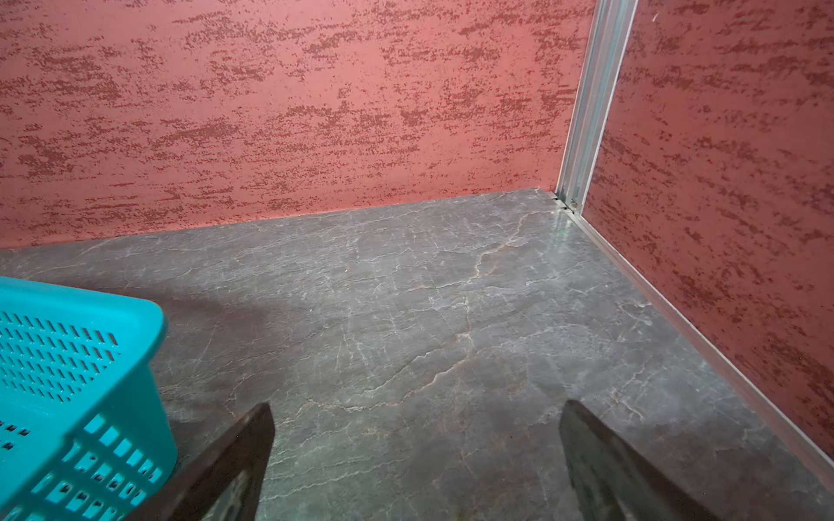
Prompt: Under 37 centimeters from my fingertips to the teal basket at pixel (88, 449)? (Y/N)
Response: Y.

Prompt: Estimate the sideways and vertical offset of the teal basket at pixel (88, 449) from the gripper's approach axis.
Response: 15.0 centimeters left / 4.7 centimeters down.

